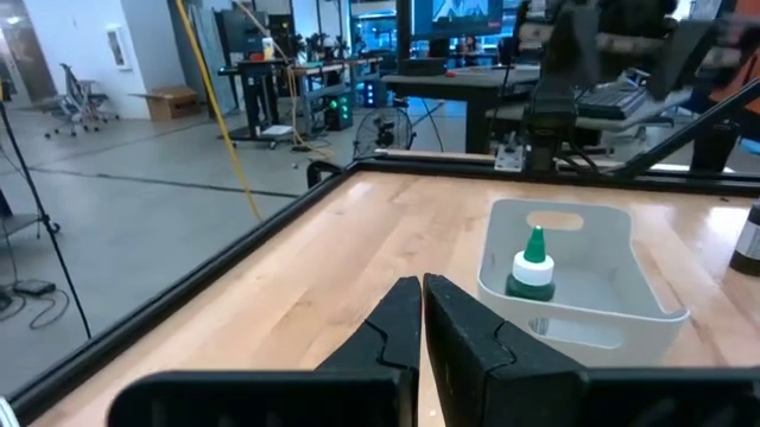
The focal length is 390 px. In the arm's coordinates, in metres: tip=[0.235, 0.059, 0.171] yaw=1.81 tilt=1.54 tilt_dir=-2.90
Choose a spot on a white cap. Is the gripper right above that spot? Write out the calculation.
White cap: at (534, 273)
Spot straight below the gripper: below the image
Gap right in the image ≈ 0.095 m
Gap up in the image ≈ 0.147 m
Image right, in the arm's axes = (cos(yaw), sin(yaw)) = (cos(1.81), sin(1.81)) = (-0.237, 0.972)
Image up, in the arm's axes = (-sin(yaw), cos(yaw)) = (-0.972, -0.237)
Move = gap right × image right + gap up × image up = 0.095 × (-0.237, 0.972) + 0.147 × (-0.972, -0.237) = (-0.165, 0.058) m
Goal = tip + move = (0.235, 0.059) + (-0.165, 0.058) = (0.070, 0.117) m
Length of the move = √((-0.165)² + 0.058²) = 0.175 m
Lined up (within 0.02 m)? 0.175 ≥ 0.02, so no
